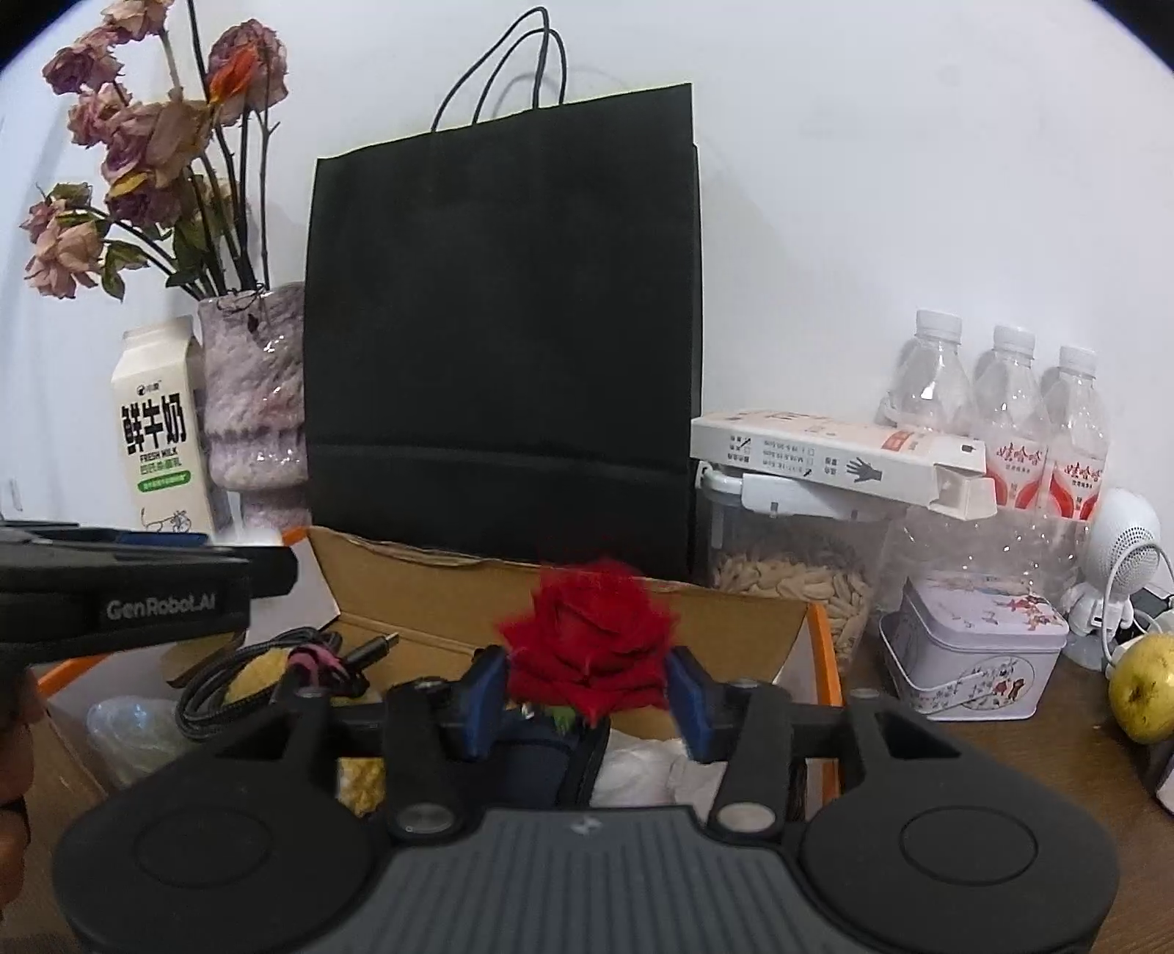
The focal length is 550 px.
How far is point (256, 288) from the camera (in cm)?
29.9
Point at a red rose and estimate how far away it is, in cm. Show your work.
Location: (593, 643)
Endpoints: (577, 568), (602, 717)
Apparent size = sqrt((602 - 577)**2 + (717 - 568)**2) = 151 px
Actual size ~ 4.0 cm
Depth = focal length * actual size / apparent size = 550 * 4.0 / 151 = 14.6 cm
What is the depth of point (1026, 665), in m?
0.232
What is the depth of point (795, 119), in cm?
27.7
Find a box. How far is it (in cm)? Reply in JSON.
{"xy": [972, 647], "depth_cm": 23.7}
